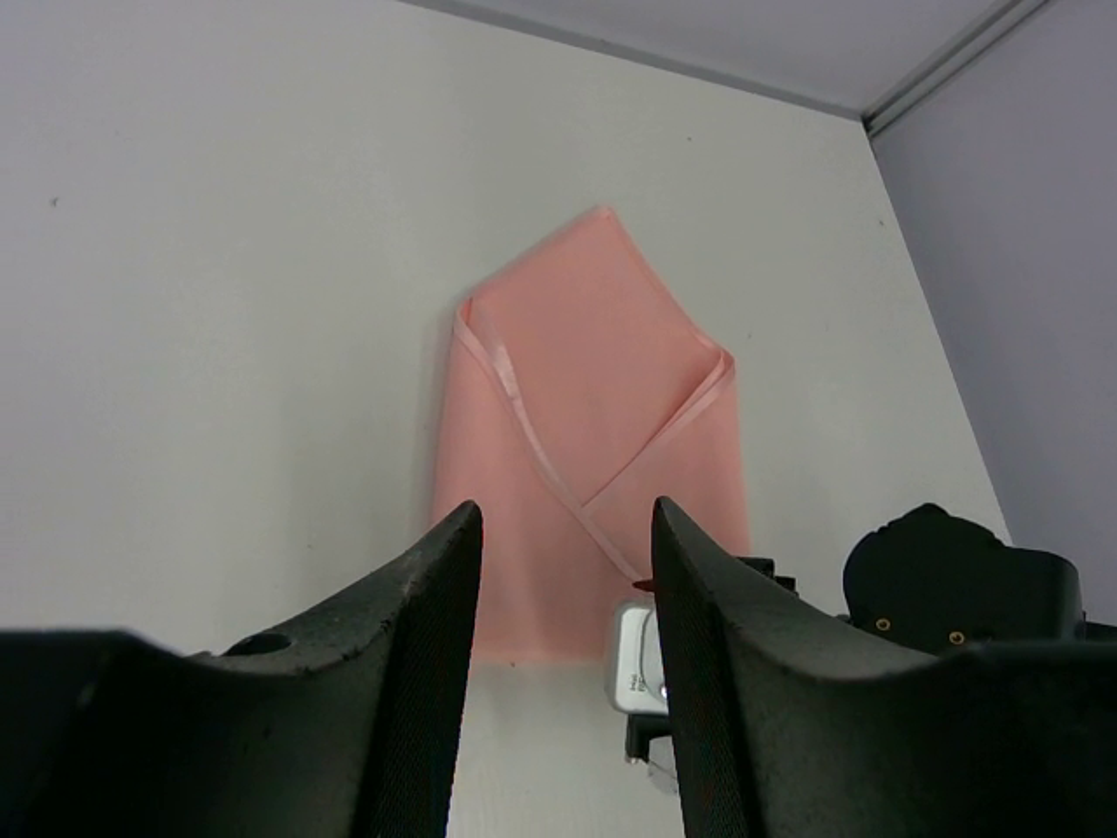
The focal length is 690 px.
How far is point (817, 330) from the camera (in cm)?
64.2
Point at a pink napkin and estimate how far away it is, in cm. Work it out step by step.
Location: (590, 405)
Edges: (567, 228), (600, 655)
Size in pixels = sqrt((600 - 567)**2 + (655 - 228)**2) = 428 px
Real size ~ 31.2 cm
Distance from the camera = focal length * real size / size in pixels = 690 * 31.2 / 428 = 50.3 cm
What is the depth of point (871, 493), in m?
0.609
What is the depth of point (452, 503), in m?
0.415
